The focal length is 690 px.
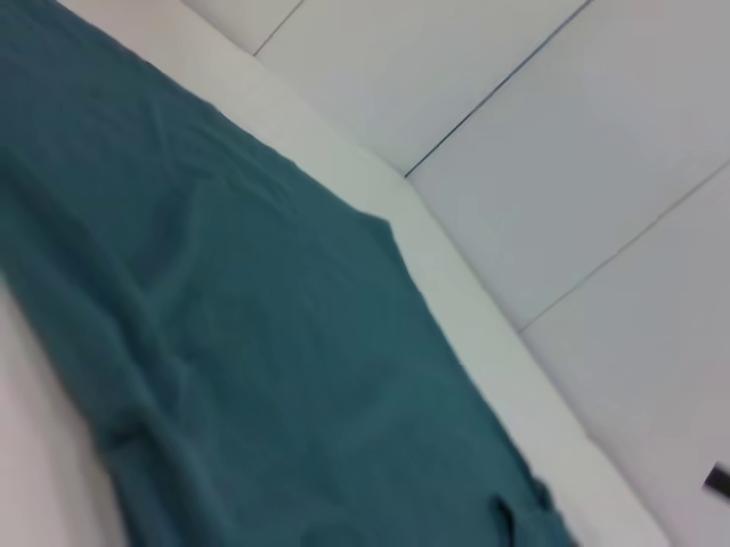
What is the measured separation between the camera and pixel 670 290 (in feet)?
3.01

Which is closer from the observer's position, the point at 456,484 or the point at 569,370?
the point at 456,484

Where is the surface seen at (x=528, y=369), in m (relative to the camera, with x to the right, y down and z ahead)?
(0.226, 0.121, 0.918)

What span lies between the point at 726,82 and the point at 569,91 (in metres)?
0.23

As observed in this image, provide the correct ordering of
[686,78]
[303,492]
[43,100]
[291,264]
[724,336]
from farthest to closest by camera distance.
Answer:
[686,78] > [724,336] > [291,264] > [43,100] > [303,492]

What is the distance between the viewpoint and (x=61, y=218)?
0.34m

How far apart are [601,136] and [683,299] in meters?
0.29

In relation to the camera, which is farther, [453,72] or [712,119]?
[453,72]

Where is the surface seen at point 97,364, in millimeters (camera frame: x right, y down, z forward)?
(-102, 34, 275)

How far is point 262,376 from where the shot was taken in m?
0.38

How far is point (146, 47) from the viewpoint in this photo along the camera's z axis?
2.151 feet

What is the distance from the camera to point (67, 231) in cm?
34.1

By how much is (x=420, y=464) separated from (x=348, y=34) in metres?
0.75

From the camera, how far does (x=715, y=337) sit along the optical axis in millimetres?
863

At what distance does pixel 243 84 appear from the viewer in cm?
83.2

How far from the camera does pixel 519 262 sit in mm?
1071

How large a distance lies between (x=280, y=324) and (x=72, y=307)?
0.542 ft

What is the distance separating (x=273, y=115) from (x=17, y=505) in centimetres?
67.8

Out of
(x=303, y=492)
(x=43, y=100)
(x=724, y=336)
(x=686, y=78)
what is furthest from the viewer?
(x=686, y=78)

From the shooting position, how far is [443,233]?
3.813ft

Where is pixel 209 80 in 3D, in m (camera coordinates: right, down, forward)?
(-0.157, -0.210, 0.740)

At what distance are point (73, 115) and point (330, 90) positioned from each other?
682 millimetres

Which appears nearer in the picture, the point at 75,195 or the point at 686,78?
the point at 75,195
